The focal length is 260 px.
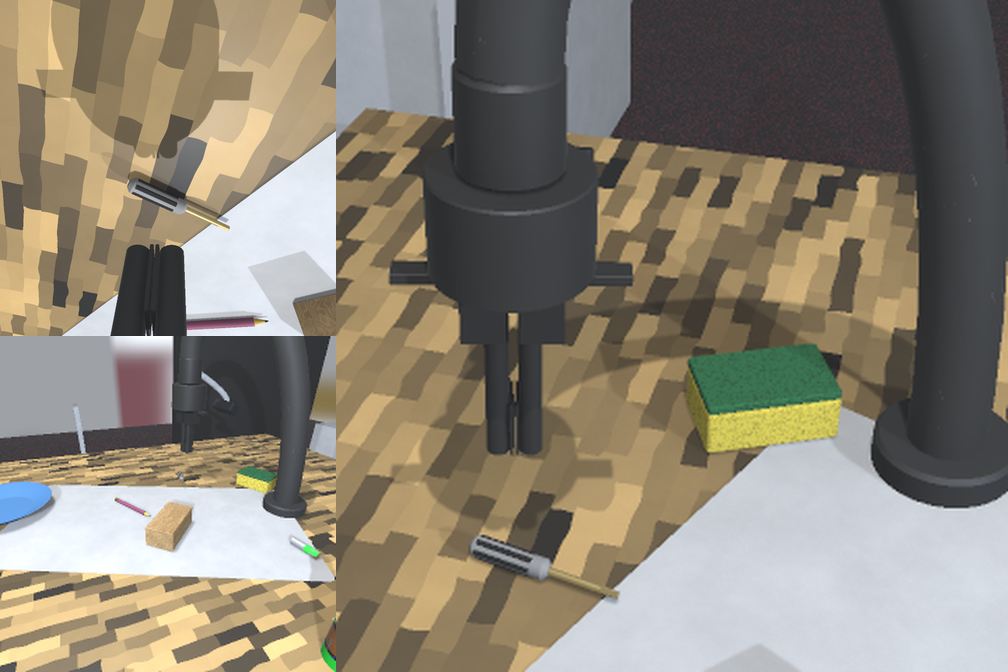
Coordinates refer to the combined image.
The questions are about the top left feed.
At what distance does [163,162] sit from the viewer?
196mm

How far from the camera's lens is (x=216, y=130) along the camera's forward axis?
0.180 meters

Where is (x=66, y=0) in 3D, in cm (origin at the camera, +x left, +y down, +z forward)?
(5.5, -9.1, 14.3)

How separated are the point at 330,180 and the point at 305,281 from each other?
127mm

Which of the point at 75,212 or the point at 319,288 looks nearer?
the point at 75,212

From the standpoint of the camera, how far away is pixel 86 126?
18.3cm

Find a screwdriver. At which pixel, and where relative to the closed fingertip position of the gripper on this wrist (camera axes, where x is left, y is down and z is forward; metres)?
[167,200], offset (-0.006, -0.023, 0.062)

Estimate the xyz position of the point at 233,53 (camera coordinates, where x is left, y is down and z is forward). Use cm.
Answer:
(-3.9, -6.7, 15.3)

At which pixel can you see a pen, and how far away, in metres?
(224, 323), 0.303 metres

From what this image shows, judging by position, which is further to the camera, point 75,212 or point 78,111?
point 75,212

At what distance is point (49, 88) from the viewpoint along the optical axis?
0.558 ft

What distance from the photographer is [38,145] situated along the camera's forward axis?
0.637 feet

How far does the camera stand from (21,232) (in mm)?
247

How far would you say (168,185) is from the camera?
0.208 meters

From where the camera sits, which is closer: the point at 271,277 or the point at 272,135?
the point at 272,135

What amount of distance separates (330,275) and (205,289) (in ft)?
0.409

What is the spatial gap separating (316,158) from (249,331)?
24.9 centimetres

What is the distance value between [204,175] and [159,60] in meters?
0.088

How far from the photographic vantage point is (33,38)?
15.4cm
